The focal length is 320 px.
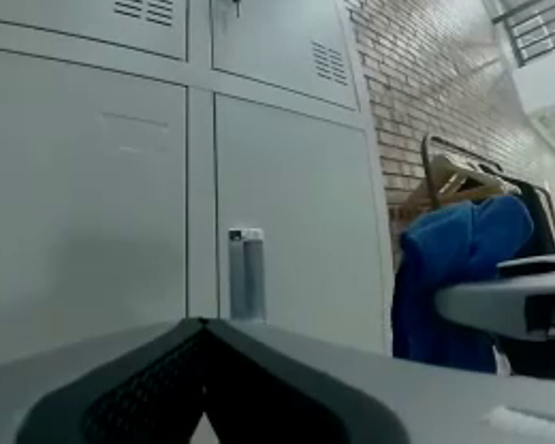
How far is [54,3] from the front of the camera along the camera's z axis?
21.5 centimetres

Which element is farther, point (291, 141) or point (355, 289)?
point (355, 289)

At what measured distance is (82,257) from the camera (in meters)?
0.23

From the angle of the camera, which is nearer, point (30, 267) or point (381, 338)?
point (30, 267)

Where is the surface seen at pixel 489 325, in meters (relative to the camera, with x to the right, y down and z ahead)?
(0.129, 0.064, 0.186)

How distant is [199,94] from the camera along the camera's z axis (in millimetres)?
311

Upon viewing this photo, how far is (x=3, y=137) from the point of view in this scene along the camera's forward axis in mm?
190

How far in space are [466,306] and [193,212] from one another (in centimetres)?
22.7

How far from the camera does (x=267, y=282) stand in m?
0.34

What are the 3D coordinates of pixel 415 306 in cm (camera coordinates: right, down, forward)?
(9.4, 5.8, 22.1)

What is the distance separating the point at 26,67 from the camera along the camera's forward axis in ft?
0.66

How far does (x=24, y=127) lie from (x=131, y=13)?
16.9 cm

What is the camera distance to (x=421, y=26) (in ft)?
6.93

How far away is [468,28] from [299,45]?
3.71 meters

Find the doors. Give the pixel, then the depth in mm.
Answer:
(37, 201), 207 mm

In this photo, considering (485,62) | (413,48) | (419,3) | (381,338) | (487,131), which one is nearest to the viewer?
(381,338)

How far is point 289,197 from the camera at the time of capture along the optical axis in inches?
14.64

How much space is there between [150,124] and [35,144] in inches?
4.18
